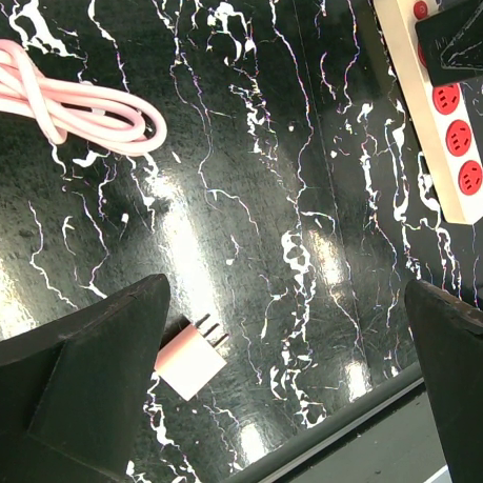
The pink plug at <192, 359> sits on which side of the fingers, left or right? left
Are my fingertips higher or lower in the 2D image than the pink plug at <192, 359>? higher
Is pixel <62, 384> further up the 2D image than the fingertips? no
